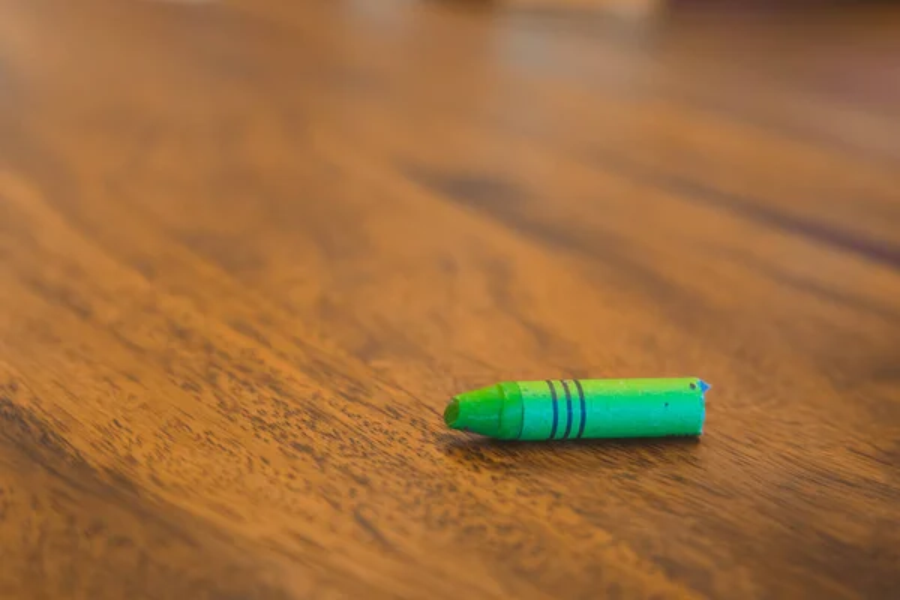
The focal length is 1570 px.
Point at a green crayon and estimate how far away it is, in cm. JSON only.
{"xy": [582, 410], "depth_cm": 21.2}
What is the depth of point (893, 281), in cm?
28.0
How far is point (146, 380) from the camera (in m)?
0.223
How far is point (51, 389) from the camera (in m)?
0.218
